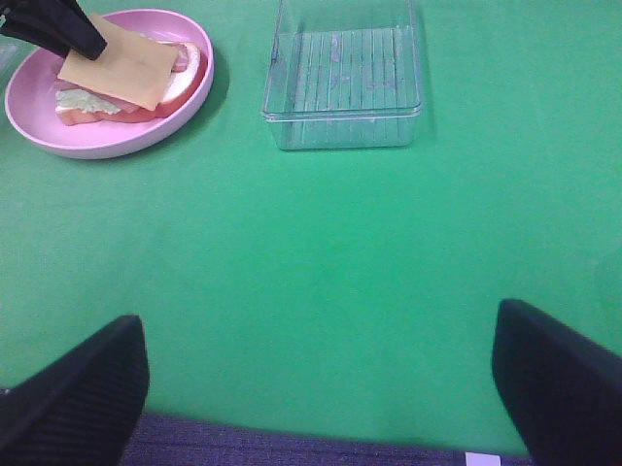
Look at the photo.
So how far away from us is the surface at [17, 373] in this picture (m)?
Around 0.350 m.
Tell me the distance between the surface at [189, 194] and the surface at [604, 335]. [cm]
I'd say 33.0 cm.
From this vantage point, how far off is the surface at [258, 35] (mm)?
It's 539 mm away.
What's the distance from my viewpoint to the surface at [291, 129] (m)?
0.422 m or so.
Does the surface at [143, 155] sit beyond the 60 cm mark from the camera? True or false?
false
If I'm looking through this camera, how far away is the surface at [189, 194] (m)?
Somewhere near 0.425 m.
